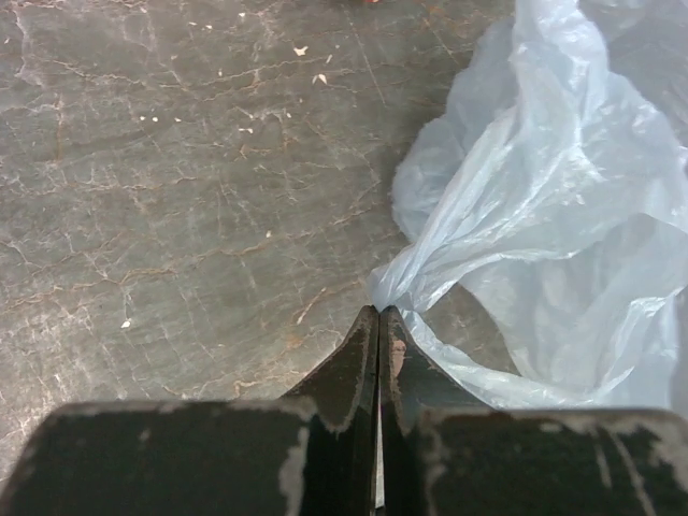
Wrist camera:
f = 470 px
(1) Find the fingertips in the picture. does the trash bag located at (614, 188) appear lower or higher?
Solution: higher
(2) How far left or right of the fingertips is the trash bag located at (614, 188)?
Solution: 11.5 centimeters right
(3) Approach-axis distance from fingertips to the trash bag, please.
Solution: 9.0 centimeters
